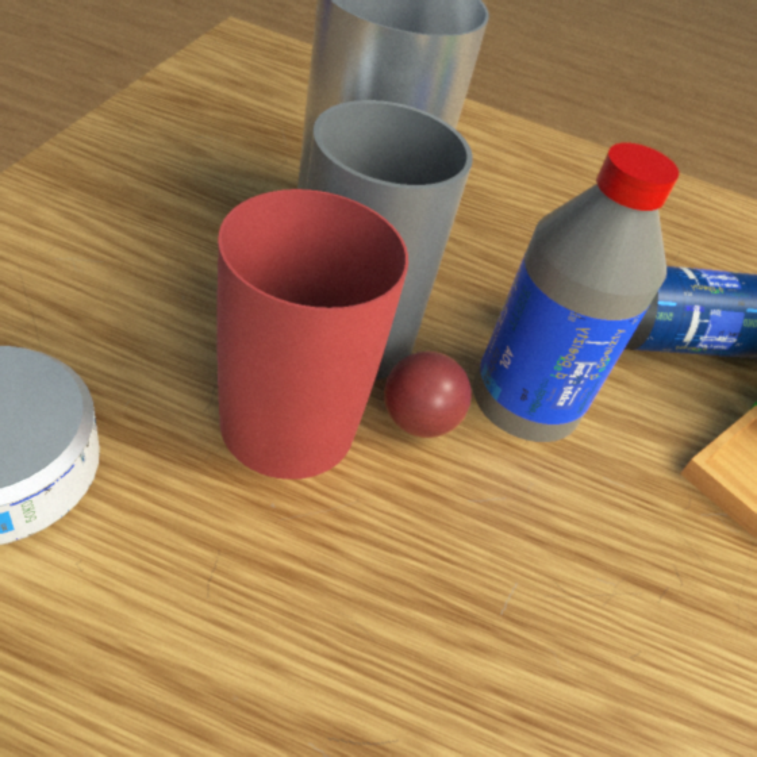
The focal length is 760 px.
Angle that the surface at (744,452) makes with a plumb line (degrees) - 90°
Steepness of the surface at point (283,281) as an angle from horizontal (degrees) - 88°
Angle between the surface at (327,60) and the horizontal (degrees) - 89°
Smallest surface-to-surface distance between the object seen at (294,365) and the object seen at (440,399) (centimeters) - 1.1 centimetres
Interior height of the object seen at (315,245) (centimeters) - 10.5 centimetres
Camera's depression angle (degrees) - 46°
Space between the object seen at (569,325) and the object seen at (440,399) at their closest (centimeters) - 1.6 centimetres
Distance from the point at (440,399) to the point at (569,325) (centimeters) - 6.8 centimetres
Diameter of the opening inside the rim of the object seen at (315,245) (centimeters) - 7.1 centimetres
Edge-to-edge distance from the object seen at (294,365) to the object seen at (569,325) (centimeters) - 6.6 centimetres
